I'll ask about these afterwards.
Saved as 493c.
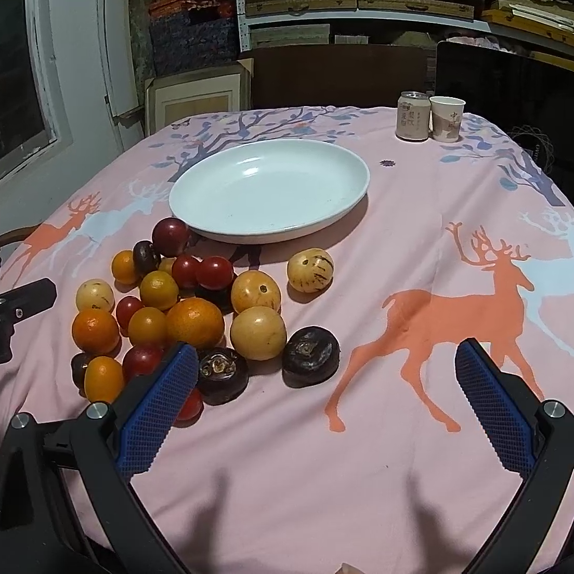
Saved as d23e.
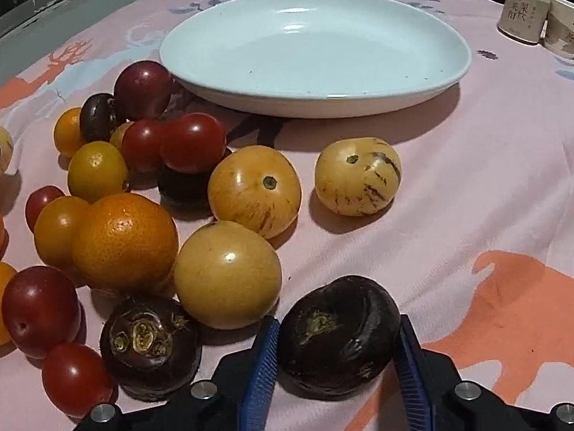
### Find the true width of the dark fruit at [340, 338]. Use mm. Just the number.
45

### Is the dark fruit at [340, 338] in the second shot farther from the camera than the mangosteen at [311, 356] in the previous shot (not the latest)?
No

